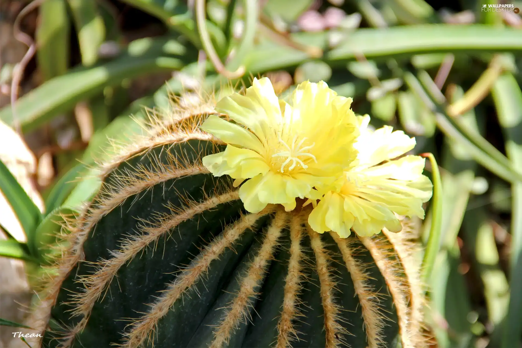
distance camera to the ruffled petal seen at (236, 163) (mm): 217
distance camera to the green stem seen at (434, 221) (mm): 284
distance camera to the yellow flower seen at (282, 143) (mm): 225
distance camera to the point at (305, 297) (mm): 245
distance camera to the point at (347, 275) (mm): 243
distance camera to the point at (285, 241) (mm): 238
